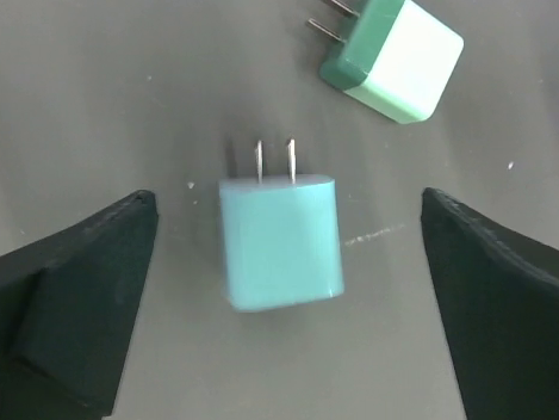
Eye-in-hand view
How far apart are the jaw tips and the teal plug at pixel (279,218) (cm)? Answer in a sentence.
The teal plug at pixel (279,218) is located 1.9 cm from the end effector's fingertips.
